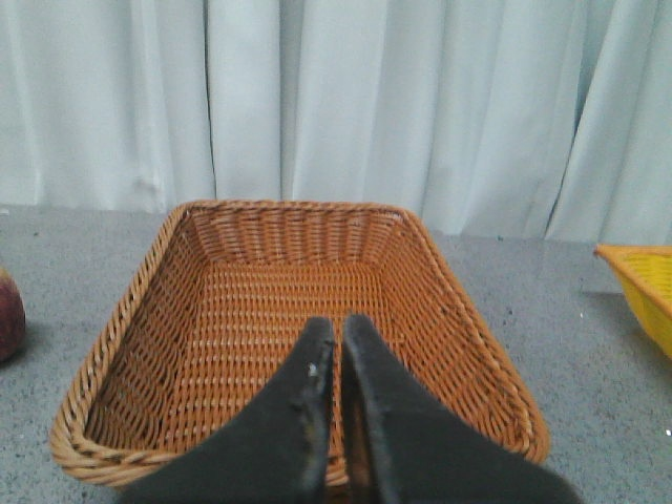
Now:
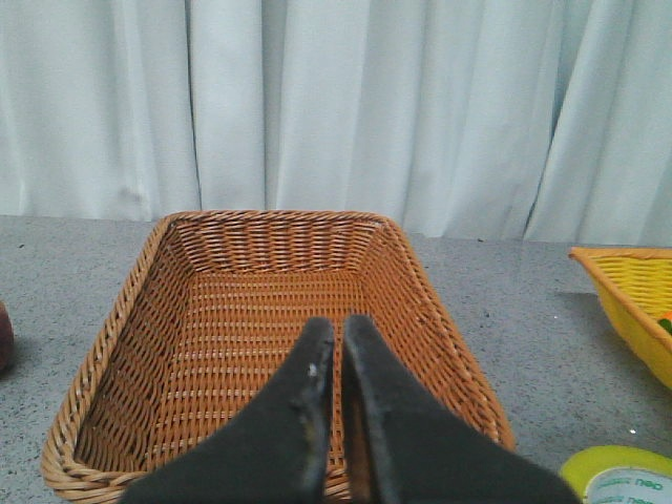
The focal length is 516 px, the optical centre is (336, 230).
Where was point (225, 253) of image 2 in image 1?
[240, 243]
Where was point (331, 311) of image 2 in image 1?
[348, 303]
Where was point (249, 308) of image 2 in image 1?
[264, 298]
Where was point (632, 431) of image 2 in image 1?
[668, 432]
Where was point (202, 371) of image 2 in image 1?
[216, 359]
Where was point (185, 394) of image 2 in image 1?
[199, 381]
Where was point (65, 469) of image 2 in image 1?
[75, 446]
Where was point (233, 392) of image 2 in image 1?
[248, 380]
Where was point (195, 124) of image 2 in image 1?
[212, 115]
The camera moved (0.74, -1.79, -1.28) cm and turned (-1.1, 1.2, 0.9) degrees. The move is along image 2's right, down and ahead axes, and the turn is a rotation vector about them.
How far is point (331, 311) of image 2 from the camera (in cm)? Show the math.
Match in image 1: (348, 303)
Lens distortion: small
With the camera's turn undone = (348, 303) rotated by (1.1, -1.2, -0.9) degrees = (338, 293)
Shift in y = 293 - 311 = -18 px
Pixels from centre = 293 - 230 = 63 px
Depth = (focal length · move down - pixels from centre · move ahead) / shift = (516 · (-1.79) - 63 · (-1.28)) / (-18) = (-923.64 - (-80.64)) / (-18) = -843 / (-18) = 46.8 cm
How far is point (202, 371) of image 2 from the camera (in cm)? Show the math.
Match in image 1: (216, 359)
Lens distortion: small
With the camera's turn undone = (216, 359) rotated by (1.1, -1.2, -0.9) degrees = (207, 351)
Shift in y = 351 - 371 = -20 px
Pixels from centre = 351 - 230 = 121 px
Depth = (focal length · move down - pixels from centre · move ahead) / shift = (516 · (-1.79) - 121 · (-1.28)) / (-20) = (-923.64 - (-154.88)) / (-20) = -768.76 / (-20) = 38.4 cm
